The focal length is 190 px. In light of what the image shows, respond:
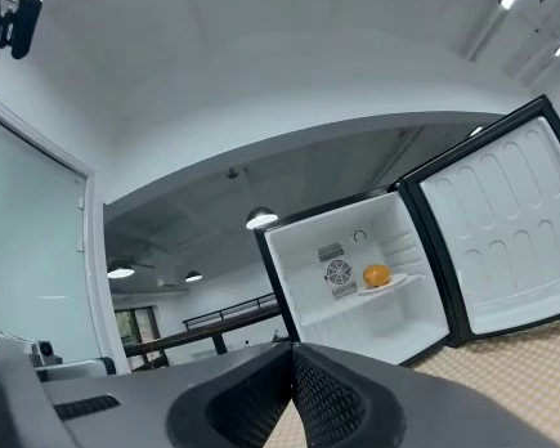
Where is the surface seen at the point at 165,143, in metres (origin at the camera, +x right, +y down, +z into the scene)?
(-1.030, -0.749, 1.608)

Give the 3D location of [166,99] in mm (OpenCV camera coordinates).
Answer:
(-1225, -1379, 1831)

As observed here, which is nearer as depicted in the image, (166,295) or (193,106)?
(193,106)

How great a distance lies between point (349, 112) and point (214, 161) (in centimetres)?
122.3

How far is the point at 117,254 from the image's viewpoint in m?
3.399

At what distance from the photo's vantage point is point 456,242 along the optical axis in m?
0.351

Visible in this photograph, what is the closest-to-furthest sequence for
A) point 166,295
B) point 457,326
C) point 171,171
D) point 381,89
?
point 457,326 → point 171,171 → point 381,89 → point 166,295

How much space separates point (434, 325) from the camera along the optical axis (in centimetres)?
41.8

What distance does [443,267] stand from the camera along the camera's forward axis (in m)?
0.370

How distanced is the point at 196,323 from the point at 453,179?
5.138 metres

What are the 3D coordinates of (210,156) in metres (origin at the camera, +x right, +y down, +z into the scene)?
(-0.548, -0.542, 1.495)

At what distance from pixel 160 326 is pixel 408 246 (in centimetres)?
565.0

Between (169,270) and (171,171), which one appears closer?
(171,171)

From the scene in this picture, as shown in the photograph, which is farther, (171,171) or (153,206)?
(153,206)

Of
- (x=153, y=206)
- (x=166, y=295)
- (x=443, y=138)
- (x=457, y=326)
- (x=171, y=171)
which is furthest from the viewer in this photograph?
(x=166, y=295)

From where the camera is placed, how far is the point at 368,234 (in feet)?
2.192

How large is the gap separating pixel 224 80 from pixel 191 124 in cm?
67.5

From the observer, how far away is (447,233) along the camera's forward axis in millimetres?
367

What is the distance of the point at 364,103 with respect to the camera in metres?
1.613

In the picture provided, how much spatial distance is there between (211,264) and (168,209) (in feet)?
6.378

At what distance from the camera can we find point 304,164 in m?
3.563

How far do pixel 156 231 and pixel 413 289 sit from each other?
161.22 inches

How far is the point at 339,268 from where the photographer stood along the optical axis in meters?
0.639
